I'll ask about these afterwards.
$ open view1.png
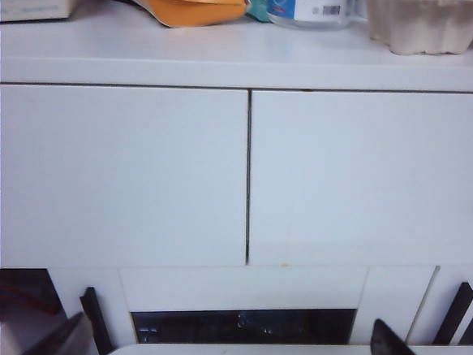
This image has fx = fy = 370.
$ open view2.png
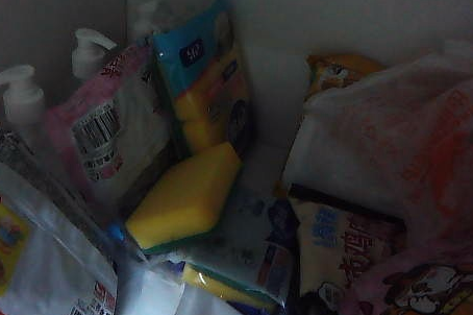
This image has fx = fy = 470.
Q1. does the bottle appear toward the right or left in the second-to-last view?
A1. Right

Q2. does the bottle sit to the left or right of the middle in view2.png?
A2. Left

